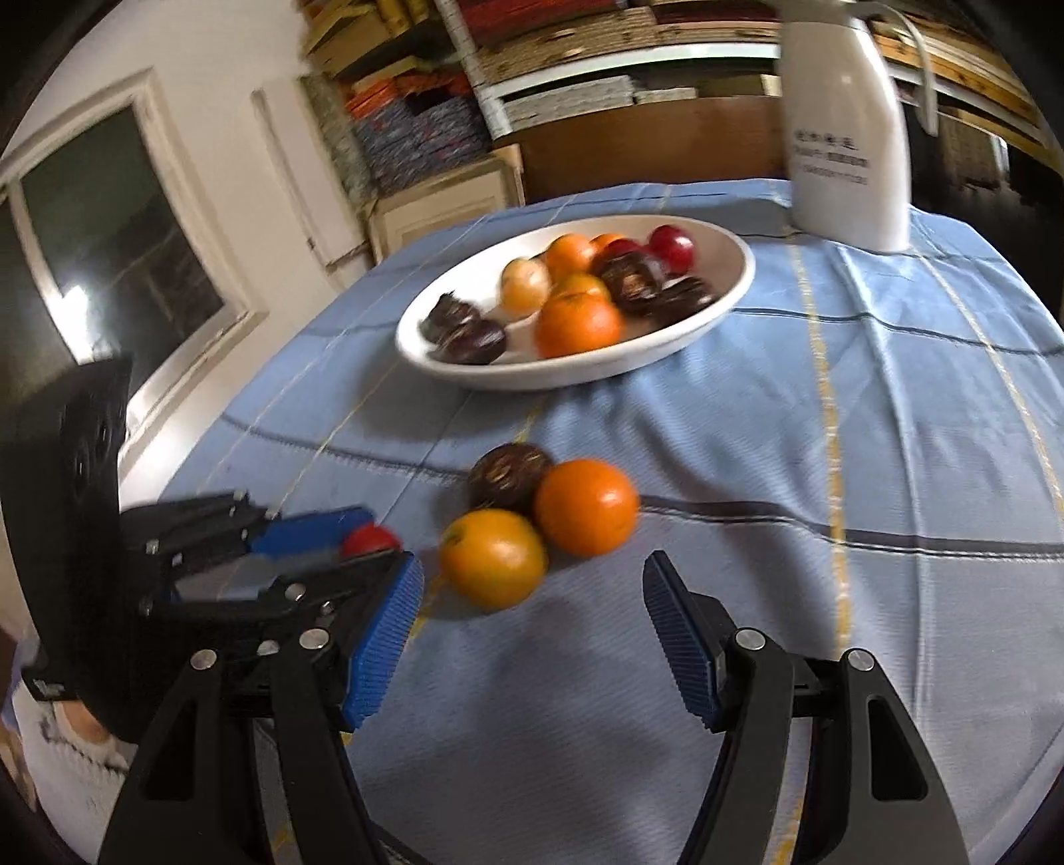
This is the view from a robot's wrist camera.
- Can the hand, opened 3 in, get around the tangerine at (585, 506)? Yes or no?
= Yes.
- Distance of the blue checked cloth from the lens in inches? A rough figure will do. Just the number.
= 6
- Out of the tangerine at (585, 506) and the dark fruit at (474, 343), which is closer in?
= tangerine
